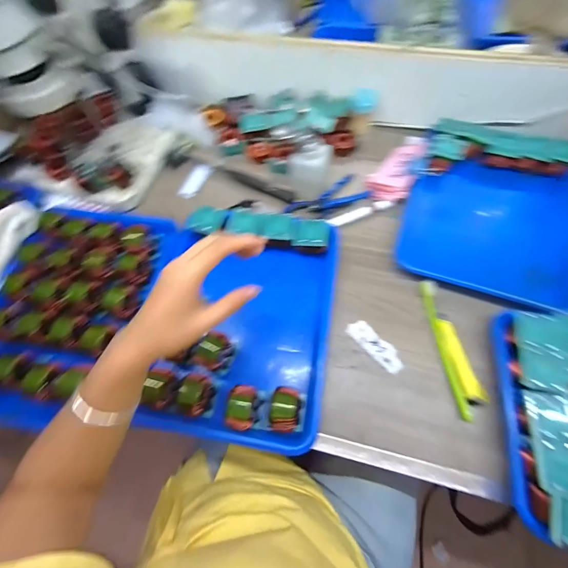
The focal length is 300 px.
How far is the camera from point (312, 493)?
0.417 metres

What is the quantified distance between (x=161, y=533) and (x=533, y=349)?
494 mm

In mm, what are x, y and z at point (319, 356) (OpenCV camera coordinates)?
(46, 95, 391)

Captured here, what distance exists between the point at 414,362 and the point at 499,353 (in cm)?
10.2

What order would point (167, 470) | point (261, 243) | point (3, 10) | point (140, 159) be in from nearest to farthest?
1. point (261, 243)
2. point (3, 10)
3. point (167, 470)
4. point (140, 159)

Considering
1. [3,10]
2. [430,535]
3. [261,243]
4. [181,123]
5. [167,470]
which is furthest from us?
[430,535]

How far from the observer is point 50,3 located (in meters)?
0.352

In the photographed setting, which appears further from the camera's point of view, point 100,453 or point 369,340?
point 369,340

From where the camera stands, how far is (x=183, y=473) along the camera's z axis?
1.521ft

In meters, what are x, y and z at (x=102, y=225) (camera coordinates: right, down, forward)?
(-0.287, -0.093, 0.471)

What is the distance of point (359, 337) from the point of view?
1.377ft

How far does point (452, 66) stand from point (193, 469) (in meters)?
0.867

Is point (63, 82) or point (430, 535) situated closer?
point (63, 82)

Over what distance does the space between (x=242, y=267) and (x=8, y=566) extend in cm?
35.2

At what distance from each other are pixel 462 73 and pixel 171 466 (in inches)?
35.39

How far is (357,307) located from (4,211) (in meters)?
0.582

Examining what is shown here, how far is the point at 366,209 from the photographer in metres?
0.503

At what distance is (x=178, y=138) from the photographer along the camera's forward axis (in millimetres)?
610

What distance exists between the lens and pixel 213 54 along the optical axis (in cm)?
58.0

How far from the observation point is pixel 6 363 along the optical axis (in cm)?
39.0

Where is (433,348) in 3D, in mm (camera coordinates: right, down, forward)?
(205, 88, 406)

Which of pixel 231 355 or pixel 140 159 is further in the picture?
pixel 140 159

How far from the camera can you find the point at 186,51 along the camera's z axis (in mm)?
556
